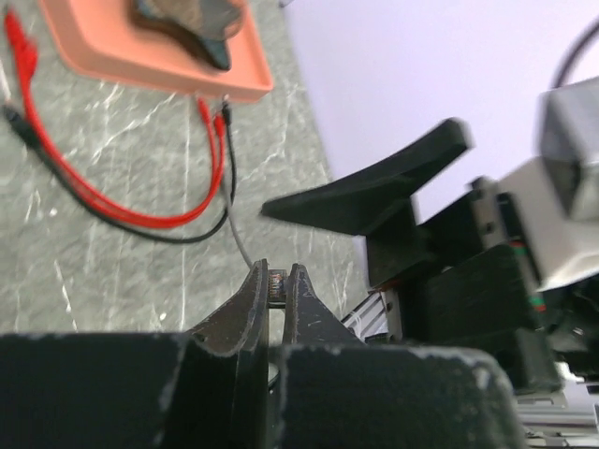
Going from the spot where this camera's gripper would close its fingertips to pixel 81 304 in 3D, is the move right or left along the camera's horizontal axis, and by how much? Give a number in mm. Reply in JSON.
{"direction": "left", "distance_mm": 182}

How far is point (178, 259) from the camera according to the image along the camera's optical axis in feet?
1.353

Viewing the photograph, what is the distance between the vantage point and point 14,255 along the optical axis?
284 millimetres

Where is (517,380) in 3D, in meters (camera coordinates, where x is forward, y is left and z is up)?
(0.125, -0.076, -0.053)

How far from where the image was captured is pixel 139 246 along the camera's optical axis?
377 millimetres

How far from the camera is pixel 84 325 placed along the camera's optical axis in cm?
31.3

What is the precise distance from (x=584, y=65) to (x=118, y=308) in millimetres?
770

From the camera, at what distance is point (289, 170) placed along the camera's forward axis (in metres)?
0.670

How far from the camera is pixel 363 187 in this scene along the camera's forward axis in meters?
0.204

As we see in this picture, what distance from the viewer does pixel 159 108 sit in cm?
44.8

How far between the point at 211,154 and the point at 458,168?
49.2cm

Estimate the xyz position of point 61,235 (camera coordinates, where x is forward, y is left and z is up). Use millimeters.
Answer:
(316, 206, -7)

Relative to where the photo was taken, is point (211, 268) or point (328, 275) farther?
point (328, 275)

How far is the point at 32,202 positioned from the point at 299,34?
2.421ft

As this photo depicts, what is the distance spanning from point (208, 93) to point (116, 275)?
0.966 feet

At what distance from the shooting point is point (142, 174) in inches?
15.86

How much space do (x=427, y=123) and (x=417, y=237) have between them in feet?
2.006

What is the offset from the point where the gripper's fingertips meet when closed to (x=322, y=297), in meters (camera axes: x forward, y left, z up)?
(0.498, -0.049, -0.108)

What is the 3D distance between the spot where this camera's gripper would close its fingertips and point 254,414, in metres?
0.086

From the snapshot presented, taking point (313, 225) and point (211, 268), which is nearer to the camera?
point (313, 225)

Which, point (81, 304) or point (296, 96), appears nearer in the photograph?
point (81, 304)

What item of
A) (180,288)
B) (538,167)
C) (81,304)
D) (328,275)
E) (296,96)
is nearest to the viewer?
(538,167)

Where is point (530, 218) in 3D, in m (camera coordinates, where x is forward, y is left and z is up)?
(0.164, -0.105, 0.004)

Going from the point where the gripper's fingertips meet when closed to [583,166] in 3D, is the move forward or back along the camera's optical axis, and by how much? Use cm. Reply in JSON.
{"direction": "back", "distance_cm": 2.1}

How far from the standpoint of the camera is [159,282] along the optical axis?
38.5cm

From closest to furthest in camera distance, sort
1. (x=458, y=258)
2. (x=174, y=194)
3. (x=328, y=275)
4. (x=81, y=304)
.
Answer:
(x=458, y=258)
(x=81, y=304)
(x=174, y=194)
(x=328, y=275)

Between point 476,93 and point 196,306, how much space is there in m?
0.633
